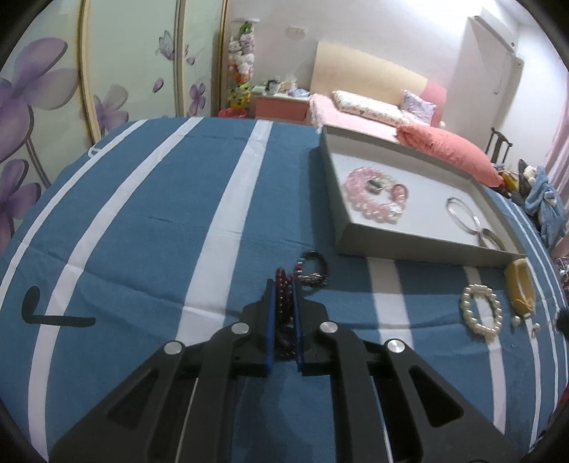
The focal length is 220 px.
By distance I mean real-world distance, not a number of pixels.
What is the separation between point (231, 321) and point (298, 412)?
0.226 ft

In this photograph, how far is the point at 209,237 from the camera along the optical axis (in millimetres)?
166

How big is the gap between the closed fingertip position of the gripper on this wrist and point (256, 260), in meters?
0.037

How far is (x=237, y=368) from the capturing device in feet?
0.212

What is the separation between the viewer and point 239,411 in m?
0.087

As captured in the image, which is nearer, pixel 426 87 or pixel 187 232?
pixel 187 232

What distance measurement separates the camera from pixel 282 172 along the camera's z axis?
0.241 metres

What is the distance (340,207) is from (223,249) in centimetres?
9.6

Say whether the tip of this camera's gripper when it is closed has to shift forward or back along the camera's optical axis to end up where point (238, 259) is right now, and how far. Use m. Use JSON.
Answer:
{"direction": "forward", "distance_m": 0.025}

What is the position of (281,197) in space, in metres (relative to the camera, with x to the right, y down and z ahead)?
(-0.003, -0.034, 0.210)

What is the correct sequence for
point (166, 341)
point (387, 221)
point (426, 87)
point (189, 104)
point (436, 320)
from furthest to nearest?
point (426, 87)
point (189, 104)
point (387, 221)
point (436, 320)
point (166, 341)

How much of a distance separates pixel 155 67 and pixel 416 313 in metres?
1.363

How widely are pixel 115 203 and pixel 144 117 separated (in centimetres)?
101.6

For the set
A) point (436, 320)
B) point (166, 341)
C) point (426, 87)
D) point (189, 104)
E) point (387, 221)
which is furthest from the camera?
point (426, 87)

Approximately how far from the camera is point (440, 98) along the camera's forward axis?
1543 millimetres

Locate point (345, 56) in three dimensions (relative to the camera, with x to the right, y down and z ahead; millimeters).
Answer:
(562, -1605, 1460)

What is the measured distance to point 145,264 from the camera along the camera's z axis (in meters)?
0.139

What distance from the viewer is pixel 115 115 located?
61.3cm

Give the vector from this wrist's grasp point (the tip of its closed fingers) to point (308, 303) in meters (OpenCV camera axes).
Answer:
(0.011, -0.002, -0.034)

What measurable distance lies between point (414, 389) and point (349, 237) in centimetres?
12.1

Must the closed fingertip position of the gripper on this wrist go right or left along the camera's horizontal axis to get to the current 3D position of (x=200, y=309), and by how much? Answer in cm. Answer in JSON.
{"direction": "left", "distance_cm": 5.3}

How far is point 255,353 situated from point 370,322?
0.097 metres

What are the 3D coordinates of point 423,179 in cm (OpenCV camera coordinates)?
(22.5, -8.5, 29.4)

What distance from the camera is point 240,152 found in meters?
0.263

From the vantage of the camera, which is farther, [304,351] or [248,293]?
[248,293]

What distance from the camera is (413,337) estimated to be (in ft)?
0.414

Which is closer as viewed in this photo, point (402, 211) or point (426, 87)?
point (402, 211)
